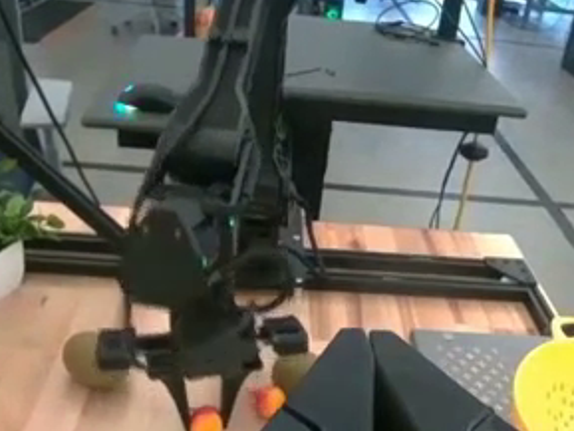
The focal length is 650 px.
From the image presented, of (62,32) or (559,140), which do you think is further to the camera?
(62,32)

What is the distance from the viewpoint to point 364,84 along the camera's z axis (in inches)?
46.67

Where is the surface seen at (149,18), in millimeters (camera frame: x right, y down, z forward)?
(-1067, -1537, 5208)

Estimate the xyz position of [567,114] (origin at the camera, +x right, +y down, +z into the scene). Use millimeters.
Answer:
(1965, -707, 4471)

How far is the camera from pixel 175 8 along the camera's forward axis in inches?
208.13

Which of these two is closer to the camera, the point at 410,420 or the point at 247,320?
the point at 410,420

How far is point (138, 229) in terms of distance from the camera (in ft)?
1.543

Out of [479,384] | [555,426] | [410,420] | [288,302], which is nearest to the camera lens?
[410,420]

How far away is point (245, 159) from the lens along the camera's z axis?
53.1cm

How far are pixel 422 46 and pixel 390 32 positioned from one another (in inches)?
4.90

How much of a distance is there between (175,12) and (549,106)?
2938mm

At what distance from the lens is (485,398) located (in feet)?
1.559

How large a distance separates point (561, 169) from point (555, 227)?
750 mm

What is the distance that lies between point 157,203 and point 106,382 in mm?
257

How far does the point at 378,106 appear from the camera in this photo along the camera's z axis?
114.1cm

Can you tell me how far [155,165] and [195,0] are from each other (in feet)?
13.759

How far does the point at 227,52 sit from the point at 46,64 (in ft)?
12.833

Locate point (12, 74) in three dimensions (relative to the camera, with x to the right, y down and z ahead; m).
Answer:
(-0.717, -0.368, 1.749)

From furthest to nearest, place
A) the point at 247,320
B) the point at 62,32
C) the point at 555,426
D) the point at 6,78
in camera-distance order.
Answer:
the point at 62,32 > the point at 6,78 > the point at 247,320 > the point at 555,426

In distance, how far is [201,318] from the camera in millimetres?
510

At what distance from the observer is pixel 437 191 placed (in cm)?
321.3

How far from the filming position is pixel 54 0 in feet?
18.346
